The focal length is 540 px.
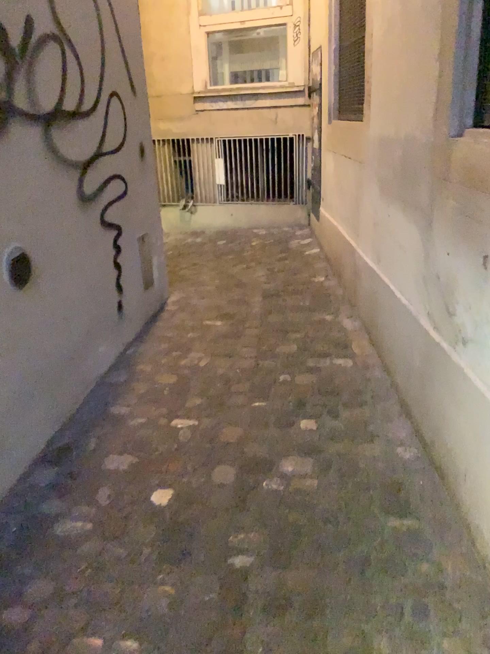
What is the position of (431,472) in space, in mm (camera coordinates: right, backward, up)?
(623, -1804, -507)

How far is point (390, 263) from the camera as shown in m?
2.30

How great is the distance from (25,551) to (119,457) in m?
0.46

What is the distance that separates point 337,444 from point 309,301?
134 centimetres

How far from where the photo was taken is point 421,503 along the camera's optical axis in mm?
1697

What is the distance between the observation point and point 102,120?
8.19 ft

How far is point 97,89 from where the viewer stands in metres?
2.44

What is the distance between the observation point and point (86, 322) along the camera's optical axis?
2363 millimetres

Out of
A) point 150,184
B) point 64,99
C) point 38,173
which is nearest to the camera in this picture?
point 38,173

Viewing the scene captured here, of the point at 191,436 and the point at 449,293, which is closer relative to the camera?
the point at 449,293

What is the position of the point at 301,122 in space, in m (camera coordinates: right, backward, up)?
(0.49, -4.67, 1.69)

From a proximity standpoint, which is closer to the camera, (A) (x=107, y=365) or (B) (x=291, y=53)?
(A) (x=107, y=365)

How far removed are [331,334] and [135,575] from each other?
1585 mm

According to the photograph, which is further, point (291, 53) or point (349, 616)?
point (291, 53)

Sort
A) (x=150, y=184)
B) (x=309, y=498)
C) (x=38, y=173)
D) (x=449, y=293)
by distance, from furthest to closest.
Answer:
(x=150, y=184)
(x=38, y=173)
(x=309, y=498)
(x=449, y=293)

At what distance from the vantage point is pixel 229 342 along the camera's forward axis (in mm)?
2791

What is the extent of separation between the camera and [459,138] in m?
1.51

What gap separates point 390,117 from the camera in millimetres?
2158

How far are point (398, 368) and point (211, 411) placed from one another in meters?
0.79

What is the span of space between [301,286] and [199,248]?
137 cm

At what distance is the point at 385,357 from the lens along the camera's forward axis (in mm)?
2455

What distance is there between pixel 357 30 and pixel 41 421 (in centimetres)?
285

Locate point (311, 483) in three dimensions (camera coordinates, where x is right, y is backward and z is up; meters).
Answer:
(0.23, -1.82, -0.54)
